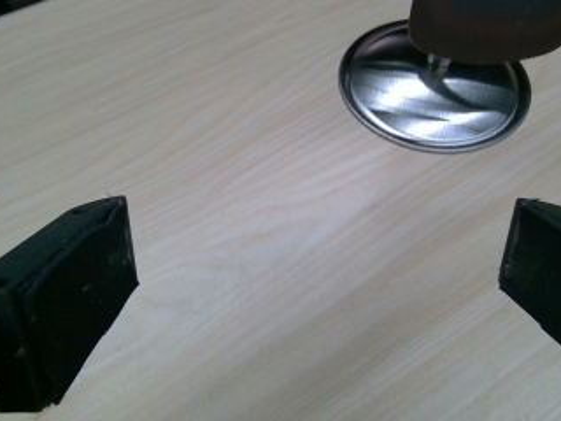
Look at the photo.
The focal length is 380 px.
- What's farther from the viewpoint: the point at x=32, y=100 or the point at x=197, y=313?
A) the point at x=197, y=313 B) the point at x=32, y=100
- B
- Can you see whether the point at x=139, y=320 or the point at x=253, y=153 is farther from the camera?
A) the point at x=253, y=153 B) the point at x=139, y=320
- A
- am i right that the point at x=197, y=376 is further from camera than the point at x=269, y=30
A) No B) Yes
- A
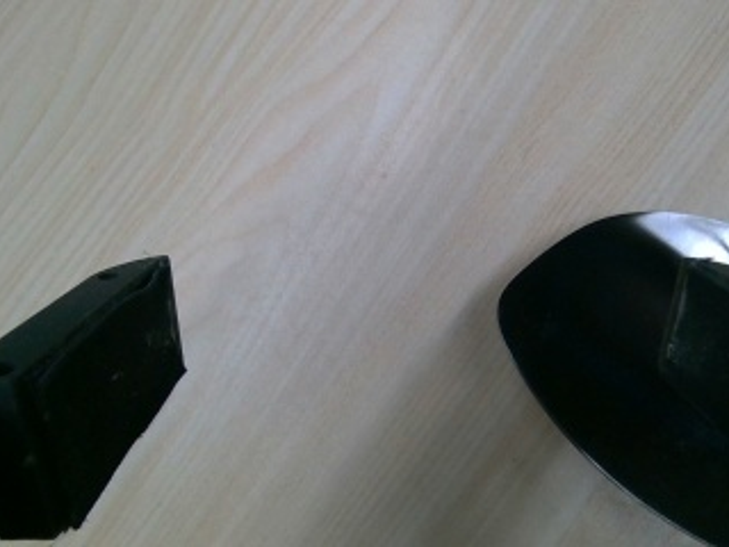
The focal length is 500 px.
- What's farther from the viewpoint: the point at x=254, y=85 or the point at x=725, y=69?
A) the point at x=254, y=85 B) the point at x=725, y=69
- A
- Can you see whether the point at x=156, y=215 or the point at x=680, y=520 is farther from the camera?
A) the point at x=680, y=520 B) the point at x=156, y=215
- B
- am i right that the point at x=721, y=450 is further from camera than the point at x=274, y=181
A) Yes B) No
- B
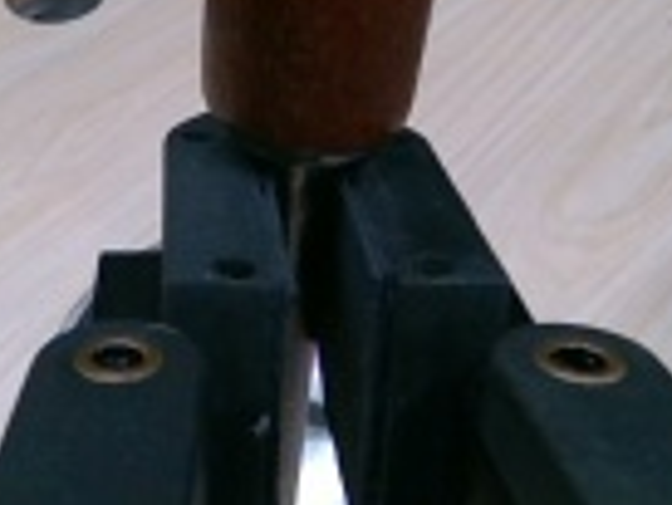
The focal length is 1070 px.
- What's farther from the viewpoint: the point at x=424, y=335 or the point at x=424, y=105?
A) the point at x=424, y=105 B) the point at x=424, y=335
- A
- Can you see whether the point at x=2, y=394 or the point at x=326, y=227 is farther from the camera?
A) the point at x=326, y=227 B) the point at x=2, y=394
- B
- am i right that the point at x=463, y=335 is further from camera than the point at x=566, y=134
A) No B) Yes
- A
